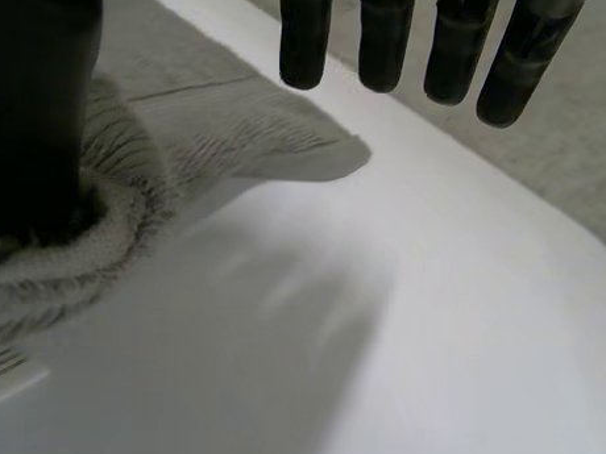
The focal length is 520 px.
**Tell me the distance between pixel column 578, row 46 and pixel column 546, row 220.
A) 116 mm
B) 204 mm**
B

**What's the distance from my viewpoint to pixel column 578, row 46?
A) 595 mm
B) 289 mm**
A

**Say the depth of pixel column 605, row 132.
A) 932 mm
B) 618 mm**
B

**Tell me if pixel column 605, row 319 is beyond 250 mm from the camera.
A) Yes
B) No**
A

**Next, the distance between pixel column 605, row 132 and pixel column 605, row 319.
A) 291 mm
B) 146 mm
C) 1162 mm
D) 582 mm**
A

